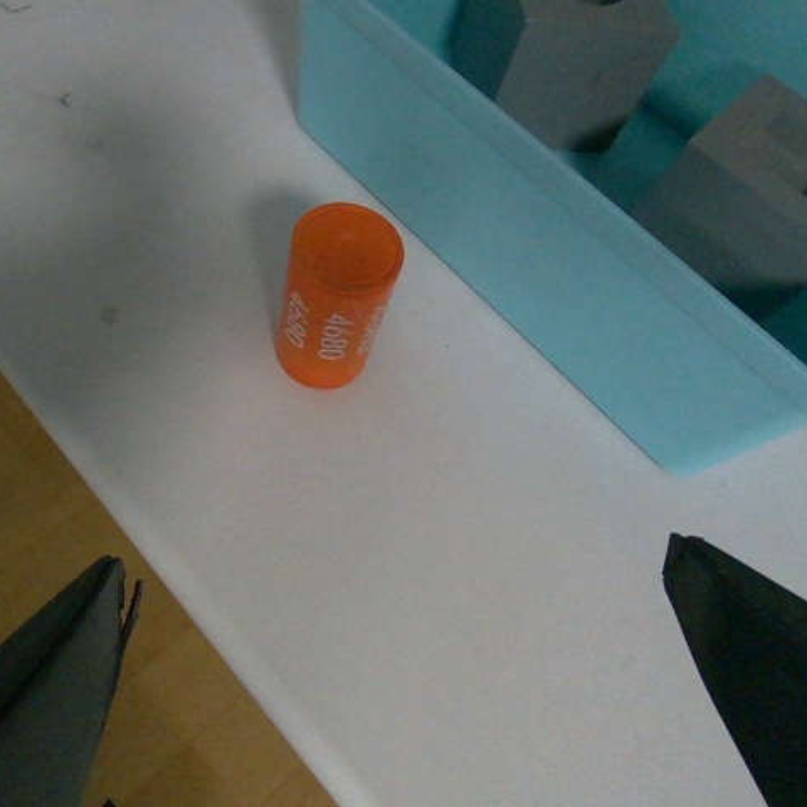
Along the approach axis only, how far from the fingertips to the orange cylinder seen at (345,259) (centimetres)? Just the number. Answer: 18.2
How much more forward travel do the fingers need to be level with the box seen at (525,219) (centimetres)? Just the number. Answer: 23.4
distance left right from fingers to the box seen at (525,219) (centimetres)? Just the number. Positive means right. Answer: 8.8
